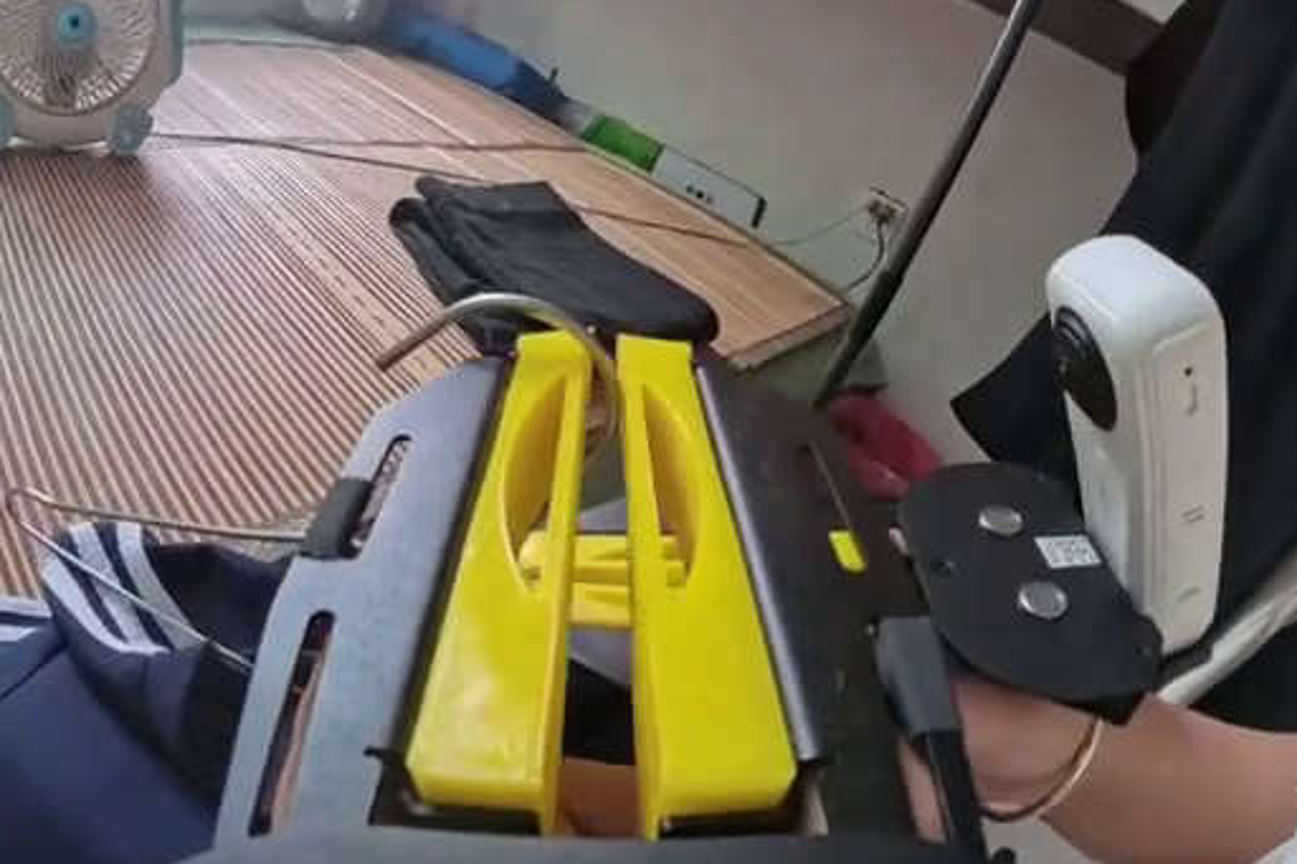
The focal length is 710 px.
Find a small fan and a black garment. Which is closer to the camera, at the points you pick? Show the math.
Small fan: pixel (69, 34), depth ≈ 81.2 cm
Black garment: pixel (467, 236), depth ≈ 100.5 cm
Comparison: 81.2 < 100.5
Answer: small fan
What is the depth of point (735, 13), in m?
1.953
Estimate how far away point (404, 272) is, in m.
0.975
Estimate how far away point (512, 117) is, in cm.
195.8
